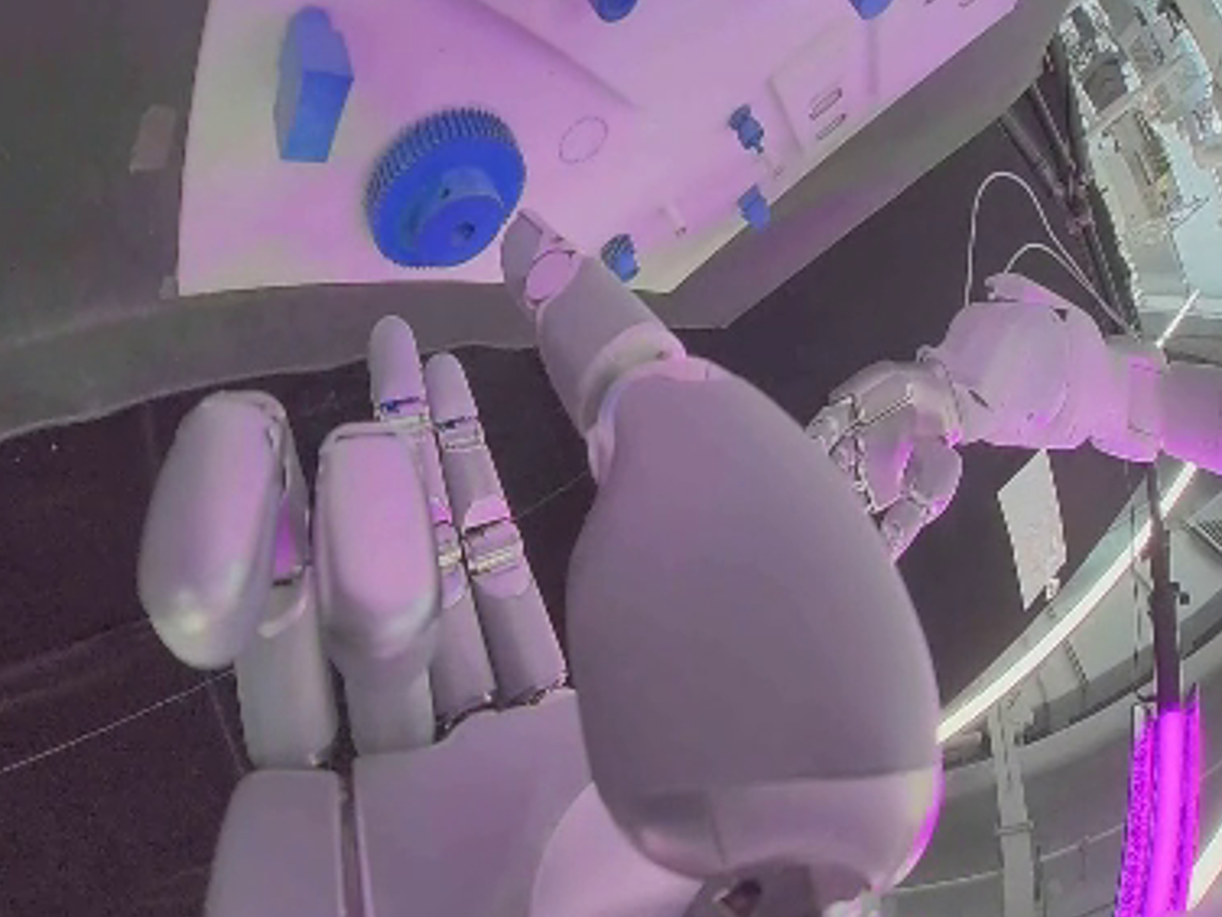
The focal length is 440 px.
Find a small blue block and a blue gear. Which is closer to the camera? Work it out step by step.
Small blue block: at (316, 66), depth ≈ 7.0 cm
Blue gear: at (440, 196), depth ≈ 13.3 cm
Compare the depths: 7.0 < 13.3
Closer: small blue block
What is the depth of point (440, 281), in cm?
21.2
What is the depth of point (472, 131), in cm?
12.8
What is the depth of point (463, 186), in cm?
13.5
